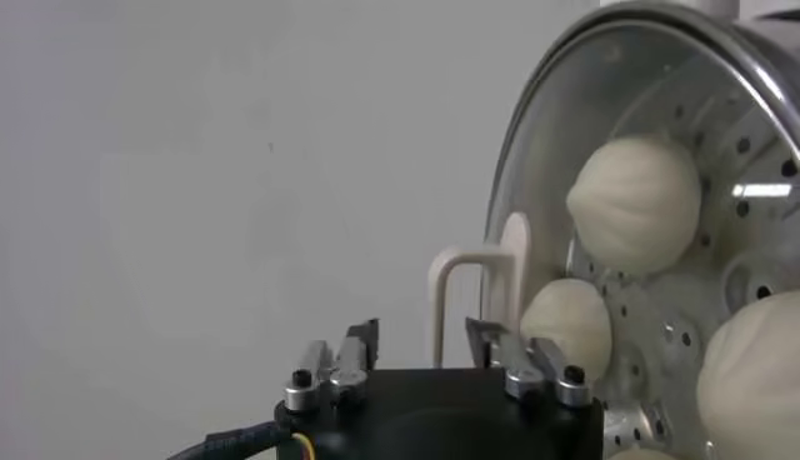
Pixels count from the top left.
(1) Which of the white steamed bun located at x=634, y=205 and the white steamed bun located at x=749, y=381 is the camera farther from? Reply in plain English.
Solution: The more distant is the white steamed bun located at x=634, y=205.
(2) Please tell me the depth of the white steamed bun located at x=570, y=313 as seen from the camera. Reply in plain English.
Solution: Its depth is about 288 mm.
